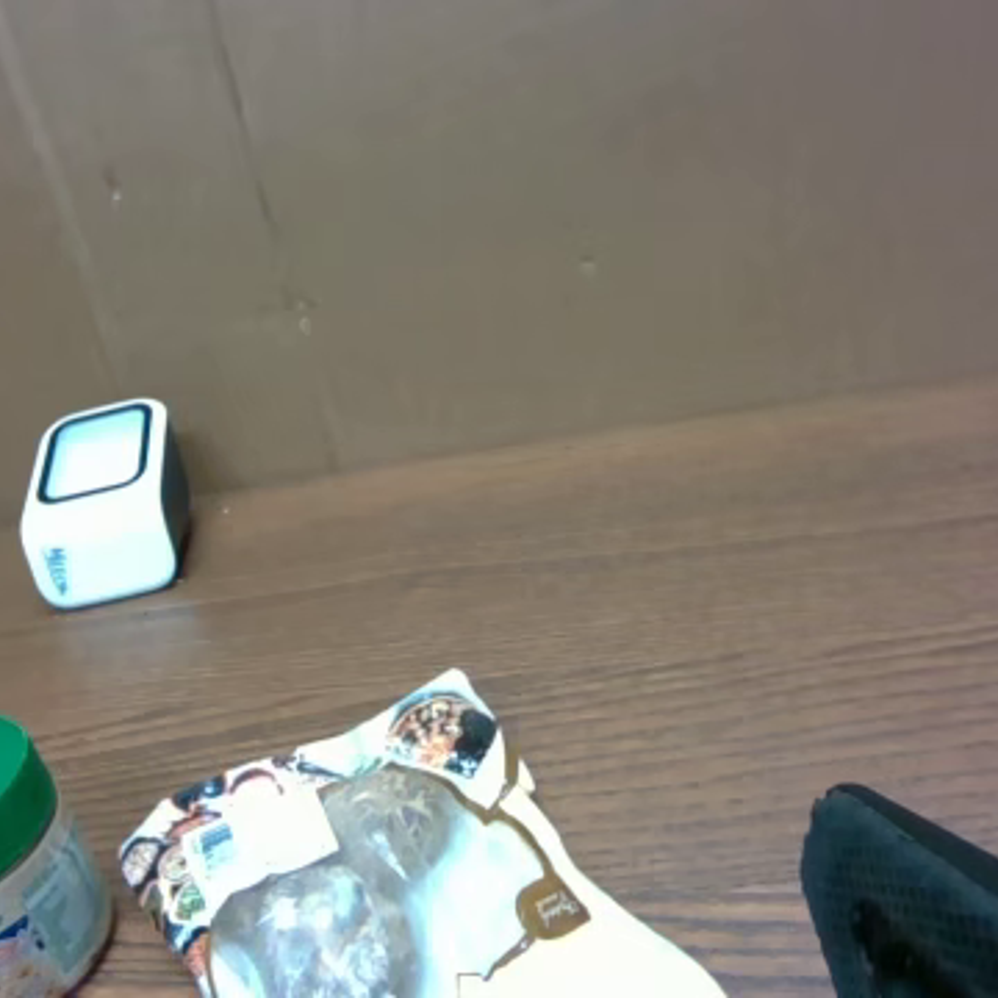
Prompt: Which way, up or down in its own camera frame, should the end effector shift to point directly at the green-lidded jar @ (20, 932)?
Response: Per the wrist feed, pointing the jaws at the green-lidded jar @ (20, 932) needs a move down.

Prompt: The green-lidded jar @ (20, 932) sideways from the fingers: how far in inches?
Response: The left/right displacement of the green-lidded jar @ (20, 932) relative to the tool tip is 4.5 inches to the left.

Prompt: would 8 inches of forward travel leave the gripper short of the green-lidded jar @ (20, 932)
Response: Nope.

